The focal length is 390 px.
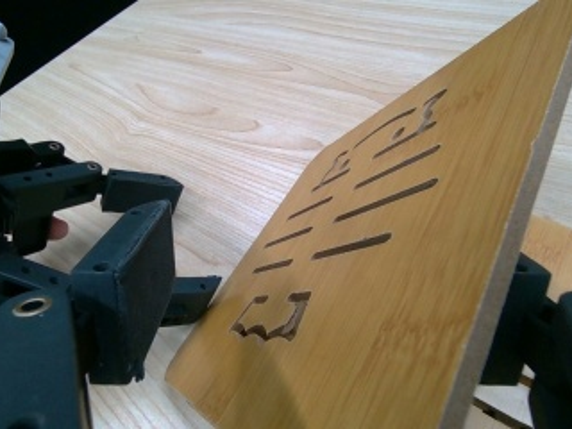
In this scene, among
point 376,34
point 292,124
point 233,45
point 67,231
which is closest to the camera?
point 67,231

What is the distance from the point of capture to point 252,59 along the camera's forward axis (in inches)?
12.35

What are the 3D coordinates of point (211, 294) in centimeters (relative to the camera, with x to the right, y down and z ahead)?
(-3.2, 3.4, 16.4)

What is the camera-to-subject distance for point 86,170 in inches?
7.31

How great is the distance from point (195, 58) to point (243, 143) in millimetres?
137

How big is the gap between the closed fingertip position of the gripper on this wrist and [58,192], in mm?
124

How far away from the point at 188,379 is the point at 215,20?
0.345 meters

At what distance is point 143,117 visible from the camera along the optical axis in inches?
11.63

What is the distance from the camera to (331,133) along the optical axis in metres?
0.241

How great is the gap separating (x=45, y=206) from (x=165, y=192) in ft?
0.197

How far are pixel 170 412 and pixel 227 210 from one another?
106mm

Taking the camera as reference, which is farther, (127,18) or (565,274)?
(127,18)

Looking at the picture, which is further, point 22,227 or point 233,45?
point 233,45

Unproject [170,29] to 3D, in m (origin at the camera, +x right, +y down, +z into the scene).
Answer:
(-0.117, -0.187, 0.385)

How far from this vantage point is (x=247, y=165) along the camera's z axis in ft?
0.780

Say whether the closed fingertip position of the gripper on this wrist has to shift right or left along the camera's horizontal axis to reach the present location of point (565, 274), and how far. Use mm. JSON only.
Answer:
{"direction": "right", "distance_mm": 105}

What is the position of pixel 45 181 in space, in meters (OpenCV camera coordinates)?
(-0.108, -0.015, 0.166)

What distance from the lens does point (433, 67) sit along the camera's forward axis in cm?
25.9

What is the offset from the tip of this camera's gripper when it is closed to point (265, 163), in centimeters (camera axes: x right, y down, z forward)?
(-1.4, -3.7, 12.3)

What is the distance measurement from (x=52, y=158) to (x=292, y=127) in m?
0.140

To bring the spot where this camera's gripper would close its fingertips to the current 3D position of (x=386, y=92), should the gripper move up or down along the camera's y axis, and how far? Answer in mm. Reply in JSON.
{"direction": "up", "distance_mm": 85}

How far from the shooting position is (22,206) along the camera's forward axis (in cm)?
16.0

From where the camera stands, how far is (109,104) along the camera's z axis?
0.318 m

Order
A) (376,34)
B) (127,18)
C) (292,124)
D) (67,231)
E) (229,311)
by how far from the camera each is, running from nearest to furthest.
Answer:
(229,311) → (67,231) → (292,124) → (376,34) → (127,18)

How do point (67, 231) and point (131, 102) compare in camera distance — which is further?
point (131, 102)

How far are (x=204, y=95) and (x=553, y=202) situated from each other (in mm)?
232

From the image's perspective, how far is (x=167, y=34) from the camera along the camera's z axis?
1.243 feet
